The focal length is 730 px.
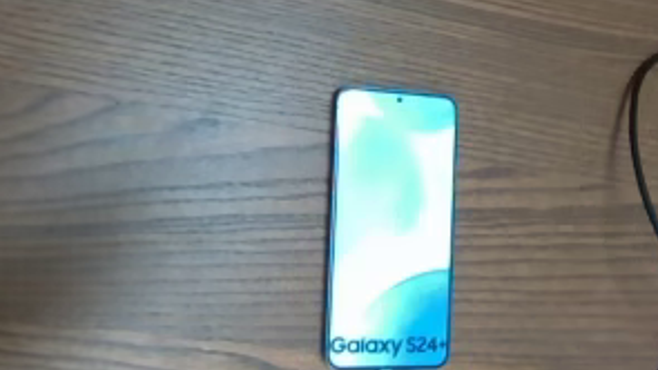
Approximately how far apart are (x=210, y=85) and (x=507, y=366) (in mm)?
245

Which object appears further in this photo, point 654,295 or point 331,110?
point 654,295

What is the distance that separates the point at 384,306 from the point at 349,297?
0.073 ft

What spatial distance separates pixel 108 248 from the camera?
0.372m

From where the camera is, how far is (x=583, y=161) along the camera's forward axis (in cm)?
47.6

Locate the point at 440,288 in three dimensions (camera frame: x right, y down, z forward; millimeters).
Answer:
(63, 59, 430)

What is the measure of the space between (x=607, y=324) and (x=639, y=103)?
0.473 feet

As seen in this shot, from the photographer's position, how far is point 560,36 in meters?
0.470

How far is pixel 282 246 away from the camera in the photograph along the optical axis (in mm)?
405

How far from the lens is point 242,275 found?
1.303 feet

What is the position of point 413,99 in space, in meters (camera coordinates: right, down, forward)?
(0.048, -0.050, 0.423)

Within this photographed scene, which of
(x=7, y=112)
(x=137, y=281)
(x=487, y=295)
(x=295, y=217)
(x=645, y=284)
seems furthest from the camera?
(x=645, y=284)

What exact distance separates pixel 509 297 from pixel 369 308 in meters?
0.096

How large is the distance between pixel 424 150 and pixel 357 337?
0.113m

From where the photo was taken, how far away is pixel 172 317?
15.11 inches

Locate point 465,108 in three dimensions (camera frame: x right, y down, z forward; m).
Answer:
(0.081, -0.047, 0.446)

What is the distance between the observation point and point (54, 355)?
1.189 feet

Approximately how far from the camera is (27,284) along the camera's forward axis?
35.8 cm

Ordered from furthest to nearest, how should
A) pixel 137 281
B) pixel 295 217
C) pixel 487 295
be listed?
pixel 487 295 > pixel 295 217 > pixel 137 281

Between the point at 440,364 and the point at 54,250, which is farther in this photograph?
the point at 440,364

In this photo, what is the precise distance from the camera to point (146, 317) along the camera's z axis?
37.9 cm

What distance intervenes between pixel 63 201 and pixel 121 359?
8.8 cm
